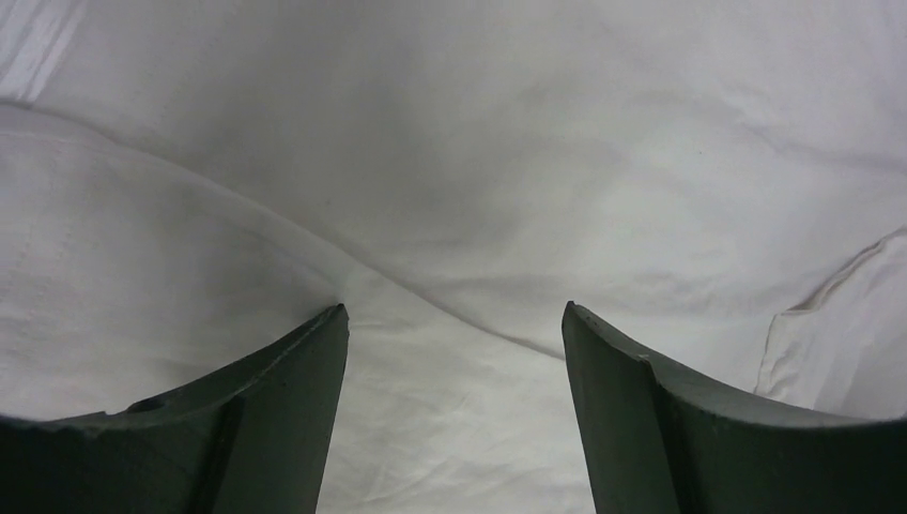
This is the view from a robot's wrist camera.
Does the end effector need a leftward or rightward shift to align with the fabric at x=625, y=155?
[a] left
[b] right
b
